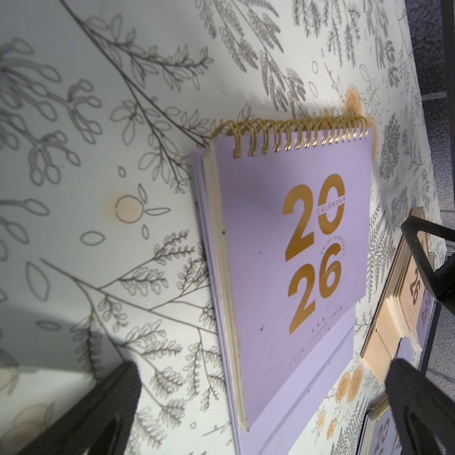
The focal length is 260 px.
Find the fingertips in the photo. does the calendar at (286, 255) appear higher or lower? Higher
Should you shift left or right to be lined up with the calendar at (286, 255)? Right
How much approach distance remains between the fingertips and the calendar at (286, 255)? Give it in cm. 5.4 centimeters
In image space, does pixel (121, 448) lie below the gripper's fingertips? Yes
